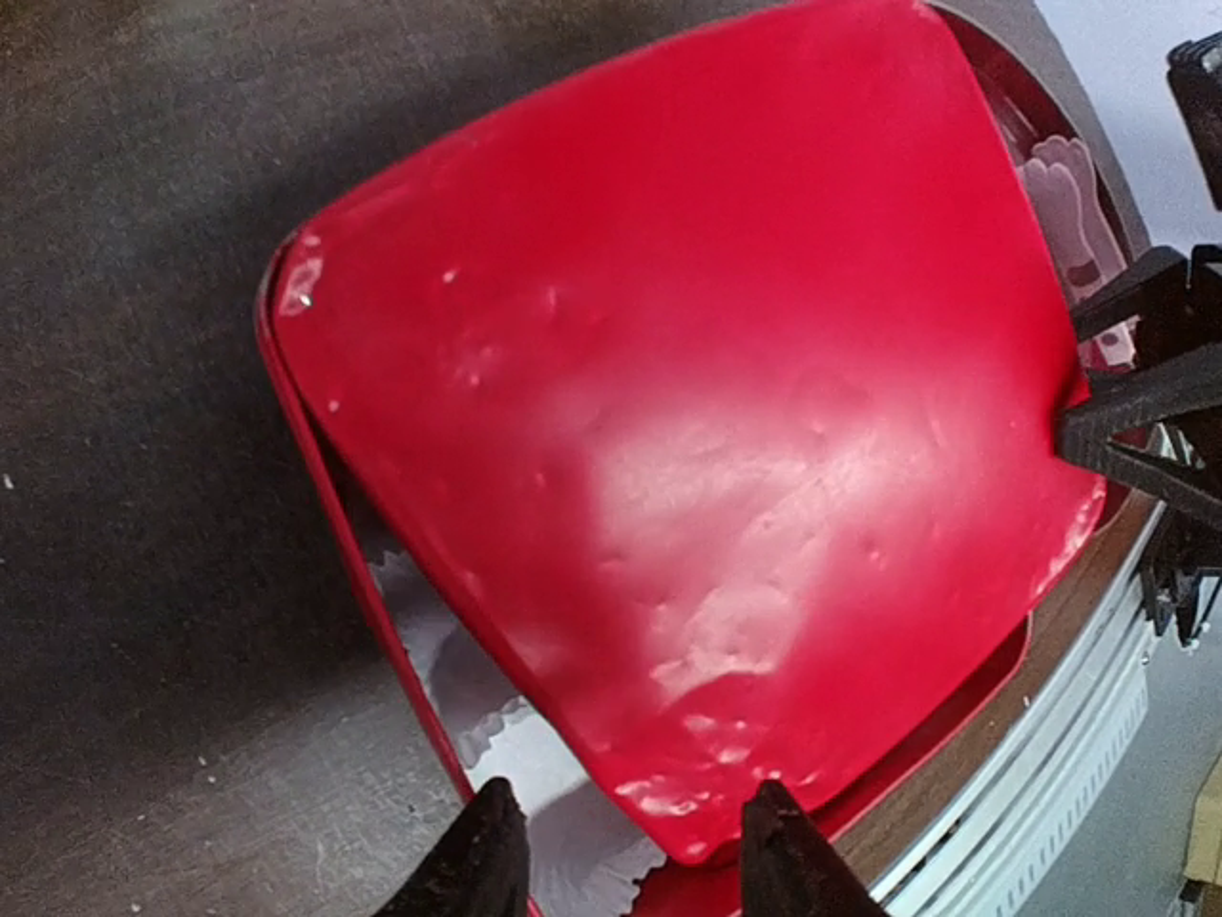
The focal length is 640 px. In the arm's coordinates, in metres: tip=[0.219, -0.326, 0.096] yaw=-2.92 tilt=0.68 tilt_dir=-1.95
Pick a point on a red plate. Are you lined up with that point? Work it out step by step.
Red plate: at (690, 358)
Where the gripper would land if lowered vertically: (557, 746)
Gap right in the image: about 0.018 m
Gap up in the image: about 0.079 m
Image right, in the arm's axes = (cos(yaw), sin(yaw)) = (cos(-2.92), sin(-2.92)) = (-0.976, -0.220)
Image up, in the arm's axes = (-sin(yaw), cos(yaw)) = (0.220, -0.976)
Move = gap right * image right + gap up * image up = 0.018 * (-0.976, -0.220) + 0.079 * (0.220, -0.976) = (0.000, -0.081) m
Target = tip + move = (0.219, -0.326) + (0.000, -0.081) = (0.219, -0.407) m
Length of the move = sqrt(0.000^2 + (-0.081)^2) = 0.081 m
Lined up (within 0.02 m)? 0.081 >= 0.02, so no
